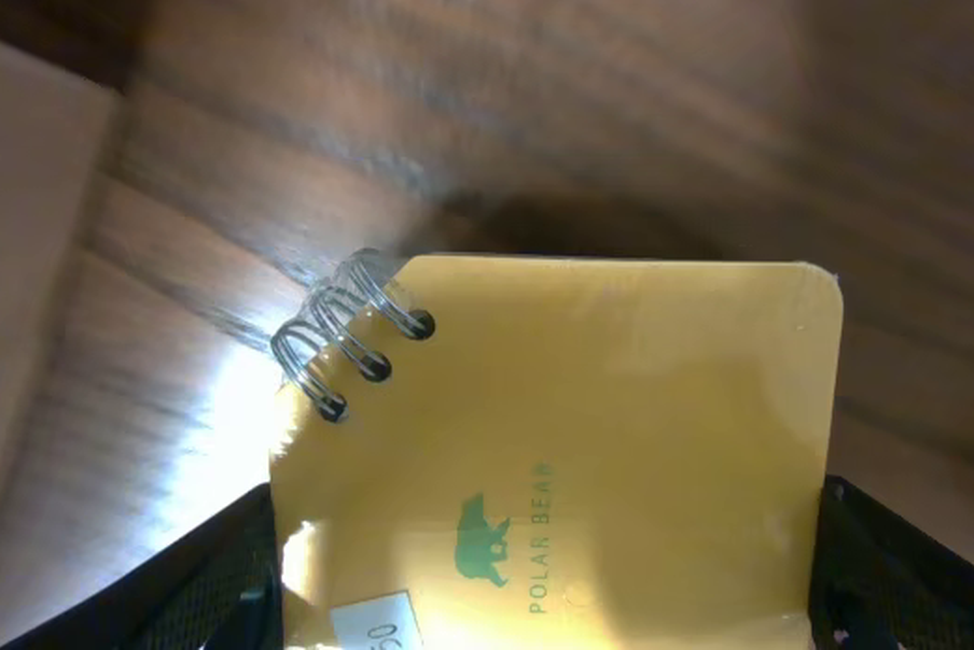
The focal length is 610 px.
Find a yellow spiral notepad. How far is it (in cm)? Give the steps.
Position in the image: (553, 490)
Endpoints: (273, 452), (825, 452)
Size in pixels = 825 - 273 = 552 px
Real size ≈ 7.2 cm
Depth = focal length × real size / size in pixels = 610 × 7.2 / 552 = 8.0 cm
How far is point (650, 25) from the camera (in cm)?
10.3
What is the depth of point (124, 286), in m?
0.110
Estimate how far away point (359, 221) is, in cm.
10.8
